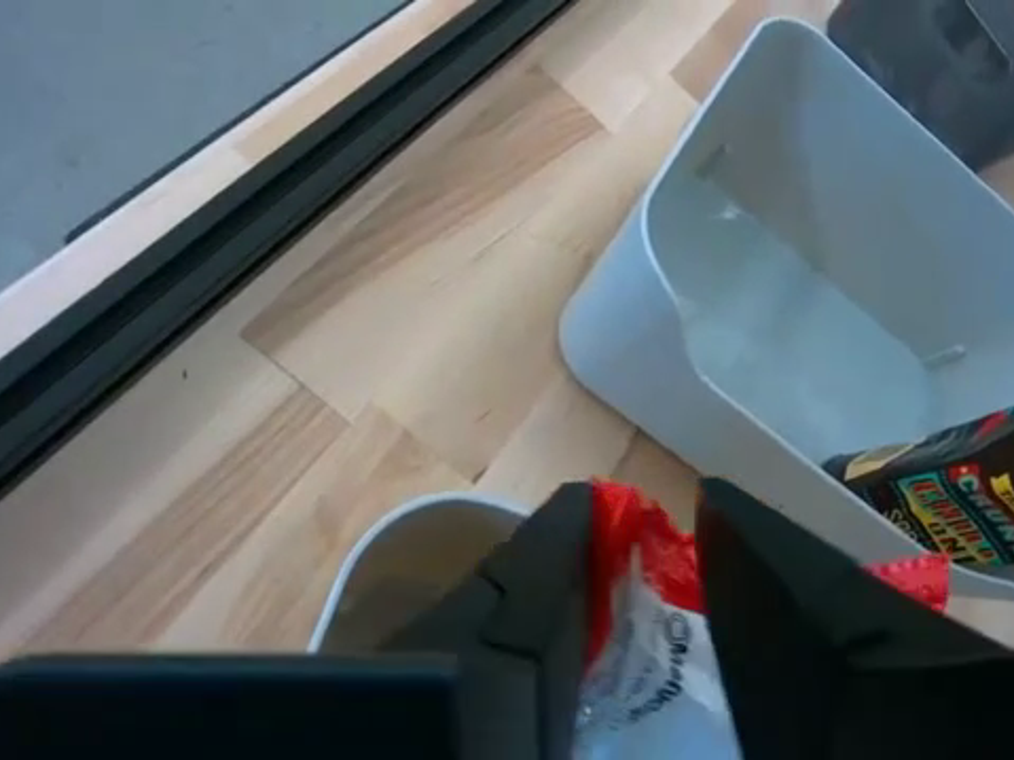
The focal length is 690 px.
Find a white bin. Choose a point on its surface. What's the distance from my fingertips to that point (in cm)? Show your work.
Where the fingertips would meet: at (645, 507), depth ~ 11.0 cm
White bin: at (822, 305), depth ~ 31.6 cm
Ahead = object depth - fingertip depth = 31.6 - 11.0 = 20.6 cm
Right of the fingertips ~ 10.1 cm
Down from the fingertips ~ -5.7 cm
Total distance = sqrt(ahead**2 + right**2 + down**2) = sqrt(20.6**2 + 10.1**2 + (-5.7)**2) = 23.6 cm
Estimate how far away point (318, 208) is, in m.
0.23
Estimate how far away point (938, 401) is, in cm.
32.3
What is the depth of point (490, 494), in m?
0.23
